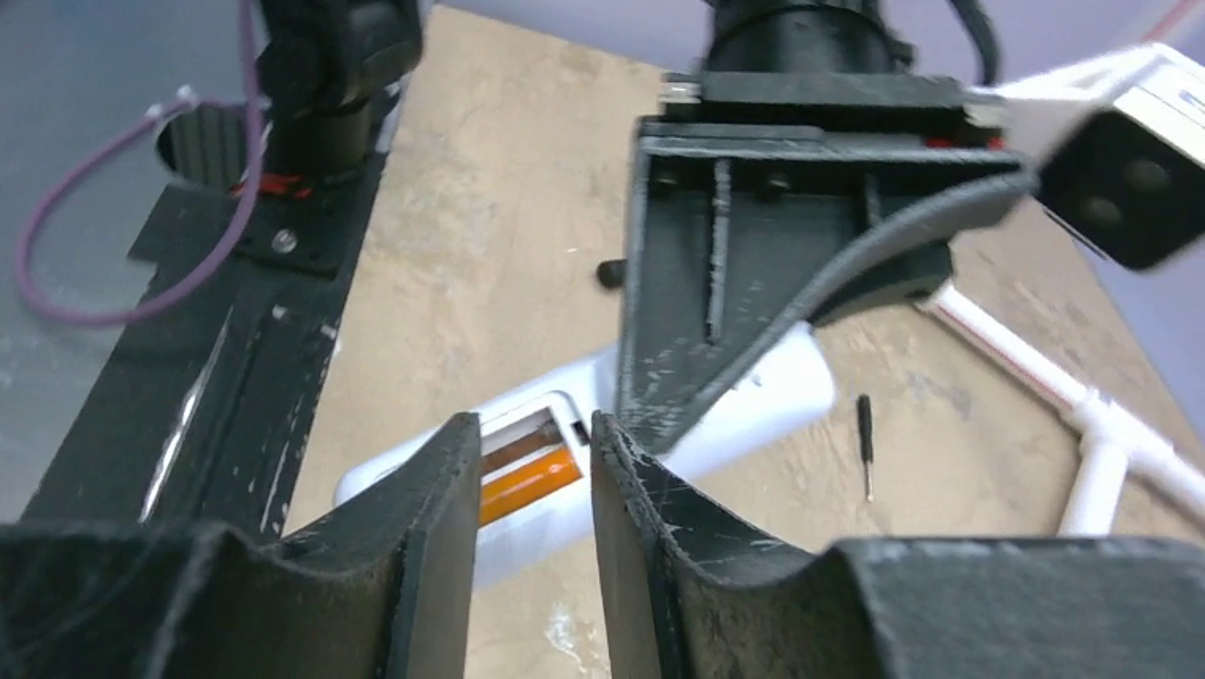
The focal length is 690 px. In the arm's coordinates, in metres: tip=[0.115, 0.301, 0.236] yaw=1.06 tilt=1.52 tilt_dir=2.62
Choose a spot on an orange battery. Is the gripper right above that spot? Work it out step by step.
Orange battery: pixel (549, 473)
Where the gripper would land: (408, 668)
Gap right in the image ≈ 0.013 m
Gap up in the image ≈ 0.007 m
Image right, in the arm's axes = (cos(yaw), sin(yaw)) = (cos(1.06), sin(1.06)) = (0.489, 0.872)
Image up, in the arm's axes = (-sin(yaw), cos(yaw)) = (-0.872, 0.489)
Move = gap right * image right + gap up * image up = 0.013 * (0.489, 0.872) + 0.007 * (-0.872, 0.489) = (0.000, 0.015) m
Target = tip + move = (0.115, 0.301) + (0.000, 0.015) = (0.115, 0.316) m
Length of the move = sqrt(0.000^2 + 0.015^2) = 0.015 m
Lined up (within 0.02 m)? 0.015 < 0.02, so yes
